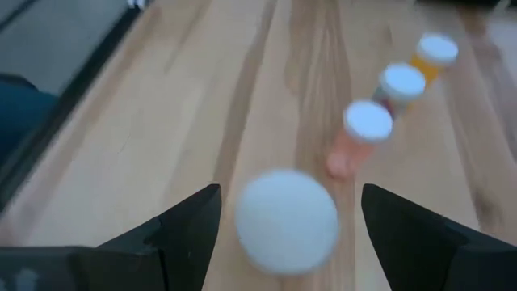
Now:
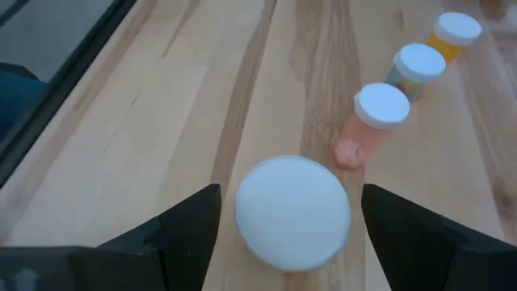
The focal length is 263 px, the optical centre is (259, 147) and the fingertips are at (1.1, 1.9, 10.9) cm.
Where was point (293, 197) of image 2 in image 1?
[287, 208]
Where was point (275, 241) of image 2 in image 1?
[270, 246]
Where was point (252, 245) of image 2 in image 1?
[251, 250]
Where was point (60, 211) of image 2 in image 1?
[73, 214]
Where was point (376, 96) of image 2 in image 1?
[362, 114]
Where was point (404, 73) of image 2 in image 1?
[388, 92]
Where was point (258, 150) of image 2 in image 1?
[256, 161]
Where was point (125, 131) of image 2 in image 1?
[132, 139]
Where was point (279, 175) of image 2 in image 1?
[274, 187]
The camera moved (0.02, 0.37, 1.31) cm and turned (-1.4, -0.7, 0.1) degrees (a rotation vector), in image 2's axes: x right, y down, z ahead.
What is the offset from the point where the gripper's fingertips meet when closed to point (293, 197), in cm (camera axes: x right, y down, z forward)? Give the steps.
In image 1: (287, 208)
Lens distortion: small
With the camera's turn undone = (287, 208) rotated by (1.4, 0.7, -0.1) degrees = (290, 201)
Disparity in y = 201 − 197 = 4 px, too small to triangulate
Depth ≈ 10.2 cm
Right of the camera = (x − centre x) × depth / focal length = (293 − 259) × 10.2 / 263 = 1.3 cm
Down from the camera = (y − centre y) × depth / focal length = (197 − 147) × 10.2 / 263 = 1.9 cm
Offset = (right, down, depth) − fingertips = (1.3, 1.9, 10.2) − (1.1, 1.9, 10.9) = (0.2, 0.0, -0.7) cm
Between the fingers? yes
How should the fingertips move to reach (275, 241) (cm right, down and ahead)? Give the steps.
In image 1: (270, 246)
Lens distortion: small
With the camera's turn undone = (270, 246) rotated by (1.4, 0.7, -0.1) degrees = (273, 239)
Disparity in x = 273 − 275 = -2 px, too small to triangulate
Depth ≈ 9.4 cm
Right of the camera = (x − centre x) × depth / focal length = (275 − 259) × 9.4 / 263 = 0.6 cm
Down from the camera = (y − centre y) × depth / focal length = (241 − 147) × 9.4 / 263 = 3.4 cm
Offset = (right, down, depth) − fingertips = (0.6, 3.4, 9.4) − (1.1, 1.9, 10.9) = (-0.5, 1.5, -1.5) cm
Between the fingers? yes
